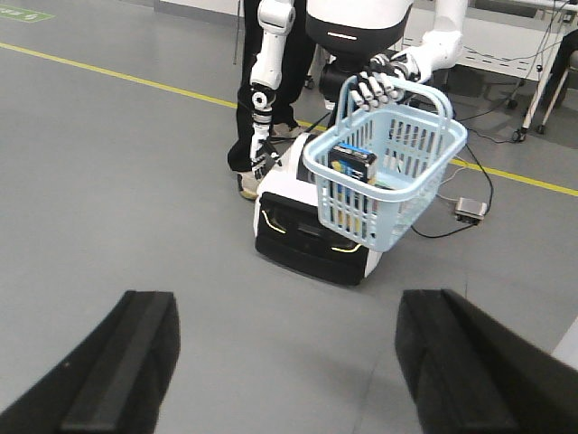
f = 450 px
[request] How much depth separates the surface at <391, 418> from the surface at <496, 278>, in m?
[reply] 0.48 m
[request] Compared with the surface at <102, 29>, is the surface at <254, 235> farther from the camera? Answer yes or no.
[reply] No
[request] does the surface at <74, 251> sit closer to the lens than the surface at <351, 72> does
Answer yes or no.
[reply] No
[request] Check whether the distance from the camera to the surface at <290, 240> exceeds 0.7 m. Answer yes or no.
[reply] Yes
[request] The surface at <496, 278> to the surface at <74, 251>, how far, in m?
[reply] 1.53 m
[request] How long would a straight line from the surface at <254, 235> to the surface at <351, 72> be, in m?
[reply] 0.73 m
